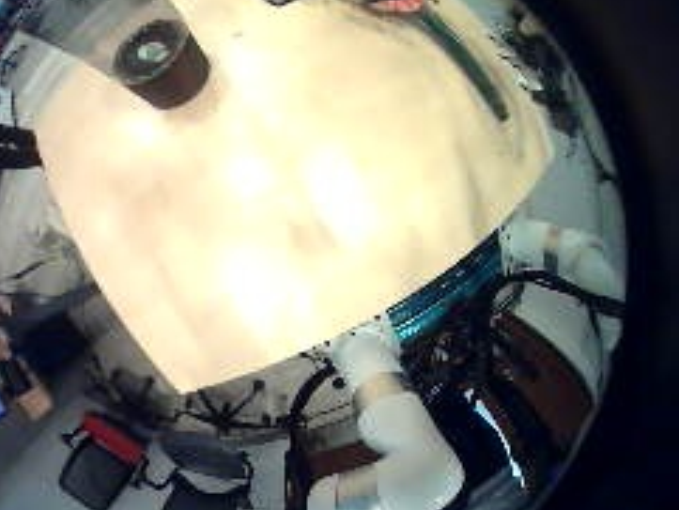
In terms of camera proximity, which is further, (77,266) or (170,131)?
(77,266)

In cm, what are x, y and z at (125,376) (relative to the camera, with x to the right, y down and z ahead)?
(-150.1, 97.2, 86.5)

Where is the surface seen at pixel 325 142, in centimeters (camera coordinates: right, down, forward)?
(-1.0, -15.7, 28.4)

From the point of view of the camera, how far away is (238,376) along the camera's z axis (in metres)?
0.325

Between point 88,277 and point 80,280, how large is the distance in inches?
2.66

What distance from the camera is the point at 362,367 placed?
329mm

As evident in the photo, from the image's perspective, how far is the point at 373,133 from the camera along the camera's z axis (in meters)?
0.299

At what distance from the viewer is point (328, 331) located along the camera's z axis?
34.5 centimetres

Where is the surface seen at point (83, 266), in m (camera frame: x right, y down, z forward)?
(-1.585, 0.062, 0.661)

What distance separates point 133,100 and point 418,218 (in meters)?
0.501

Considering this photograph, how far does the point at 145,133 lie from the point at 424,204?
45.1 centimetres

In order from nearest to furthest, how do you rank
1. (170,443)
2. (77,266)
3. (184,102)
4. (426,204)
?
(184,102), (426,204), (170,443), (77,266)

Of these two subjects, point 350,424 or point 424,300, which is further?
point 350,424

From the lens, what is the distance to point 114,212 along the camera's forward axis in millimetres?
206

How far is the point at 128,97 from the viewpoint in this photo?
0.173 metres

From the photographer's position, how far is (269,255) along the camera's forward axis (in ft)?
0.964

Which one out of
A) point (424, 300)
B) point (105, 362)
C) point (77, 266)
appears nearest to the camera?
point (424, 300)

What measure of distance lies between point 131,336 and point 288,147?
1535mm

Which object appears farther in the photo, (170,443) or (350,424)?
(350,424)

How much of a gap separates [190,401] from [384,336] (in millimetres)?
1523

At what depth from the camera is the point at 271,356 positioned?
13.07 inches

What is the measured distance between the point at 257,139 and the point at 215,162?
2.70 inches

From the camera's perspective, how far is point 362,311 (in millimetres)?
352
